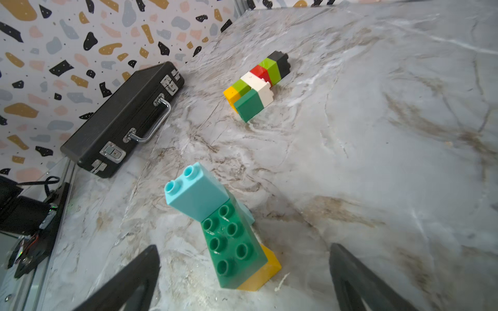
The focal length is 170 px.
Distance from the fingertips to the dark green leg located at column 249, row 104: 212 mm.
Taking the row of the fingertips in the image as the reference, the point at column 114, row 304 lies below it.
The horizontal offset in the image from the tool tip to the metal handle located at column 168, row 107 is 186 mm left.
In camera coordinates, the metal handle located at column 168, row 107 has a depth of 419 mm.
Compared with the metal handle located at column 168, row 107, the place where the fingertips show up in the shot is lower.
